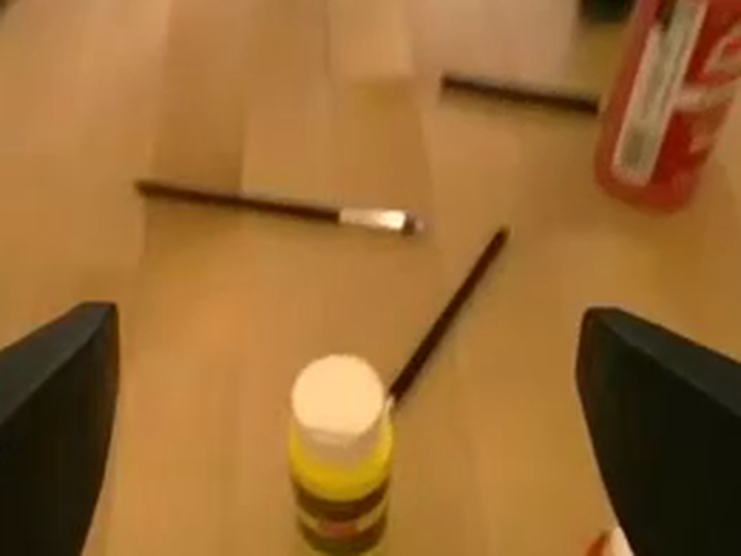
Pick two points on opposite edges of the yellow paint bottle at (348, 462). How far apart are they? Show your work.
Physical size ≈ 3.0 cm
Endpoints: (291, 462), (390, 462)
Size in the image = 390 - 291 = 99 px
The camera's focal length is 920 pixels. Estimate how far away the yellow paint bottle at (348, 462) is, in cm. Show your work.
Distance = focal length · physical size / size in the image = 920 · 3.0 / 99 = 27.9 cm
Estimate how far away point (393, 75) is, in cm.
50.7
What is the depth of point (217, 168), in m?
0.47
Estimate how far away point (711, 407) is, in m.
0.08
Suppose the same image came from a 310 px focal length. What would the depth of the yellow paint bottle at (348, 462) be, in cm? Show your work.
Distance = focal length · physical size / size in the image = 310 · 3.0 / 99 = 9.4 cm
